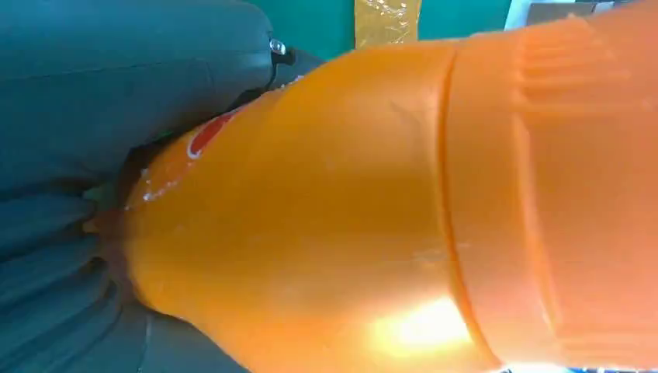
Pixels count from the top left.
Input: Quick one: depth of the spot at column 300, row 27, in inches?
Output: I'd estimate 12.3 in.
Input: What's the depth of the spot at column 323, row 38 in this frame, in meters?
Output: The depth is 0.332 m.
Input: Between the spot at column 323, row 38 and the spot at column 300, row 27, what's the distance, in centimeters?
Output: About 3.0 cm.
